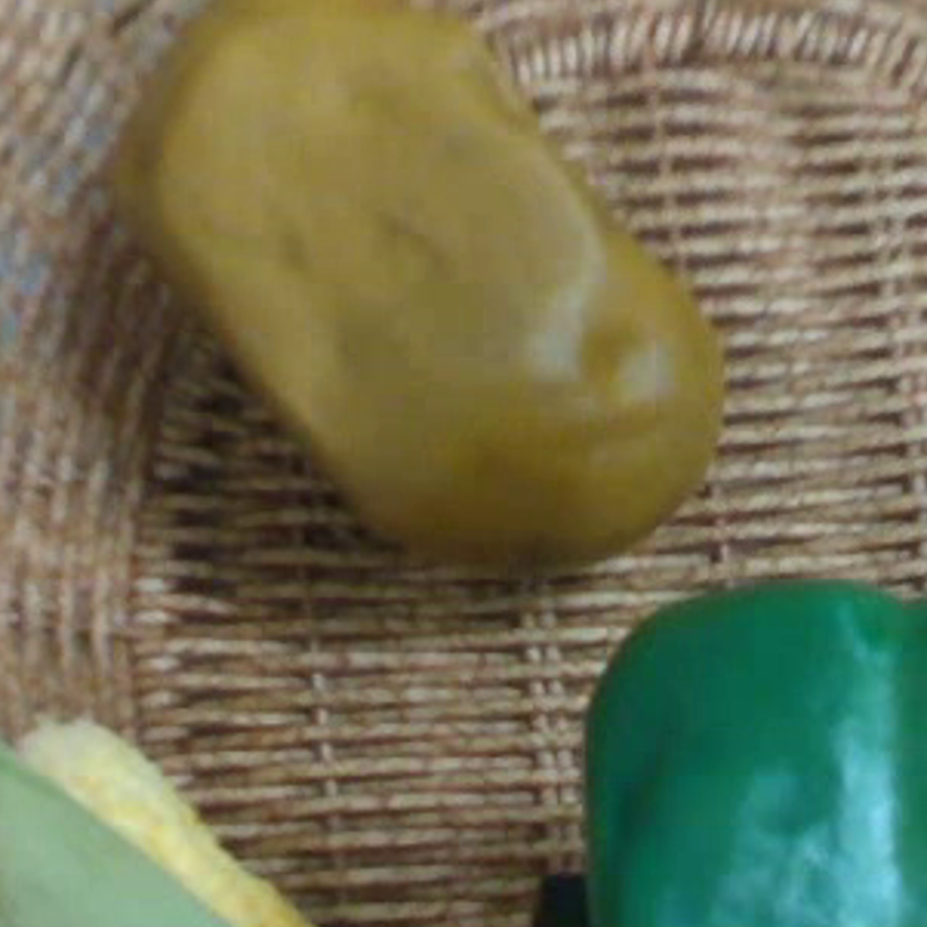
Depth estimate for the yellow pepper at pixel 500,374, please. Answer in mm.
235
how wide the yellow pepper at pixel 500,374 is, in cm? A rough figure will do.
5
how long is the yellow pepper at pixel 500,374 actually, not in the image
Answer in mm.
88
